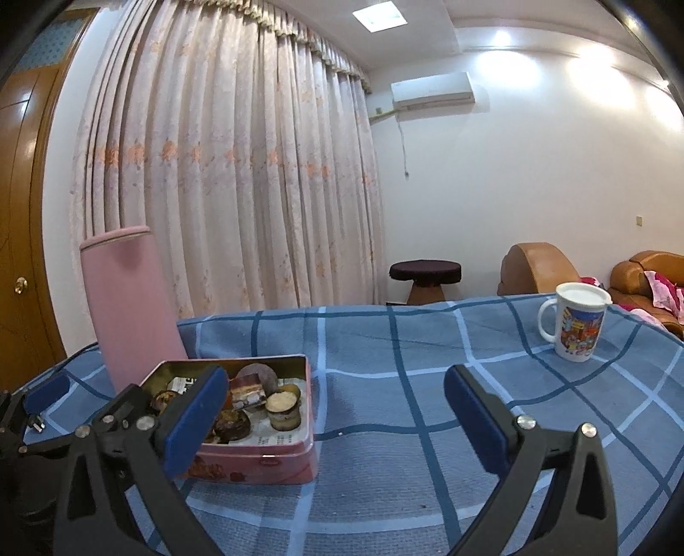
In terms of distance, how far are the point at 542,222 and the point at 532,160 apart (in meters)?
0.59

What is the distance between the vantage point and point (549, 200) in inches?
66.64

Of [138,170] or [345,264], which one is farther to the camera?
[345,264]

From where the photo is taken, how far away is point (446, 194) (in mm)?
2240

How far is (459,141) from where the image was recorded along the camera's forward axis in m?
1.99

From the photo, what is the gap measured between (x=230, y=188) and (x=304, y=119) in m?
0.86

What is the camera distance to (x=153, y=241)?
298 mm

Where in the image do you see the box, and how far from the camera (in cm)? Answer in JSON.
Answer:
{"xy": [257, 460], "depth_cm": 16.1}

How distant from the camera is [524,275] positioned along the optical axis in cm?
114.1

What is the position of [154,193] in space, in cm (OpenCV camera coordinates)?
(-75.0, -41.7, 84.9)

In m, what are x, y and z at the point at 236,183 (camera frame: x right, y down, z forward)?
(-0.503, -0.564, 1.206)

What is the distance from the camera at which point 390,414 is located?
0.25m

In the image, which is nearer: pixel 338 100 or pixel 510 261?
pixel 510 261

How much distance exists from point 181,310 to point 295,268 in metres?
0.75

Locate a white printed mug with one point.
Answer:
[576,323]

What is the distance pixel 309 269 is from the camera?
1.69m

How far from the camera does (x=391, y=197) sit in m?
2.52

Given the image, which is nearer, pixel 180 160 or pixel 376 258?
pixel 180 160

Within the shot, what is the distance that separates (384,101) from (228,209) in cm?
219.3
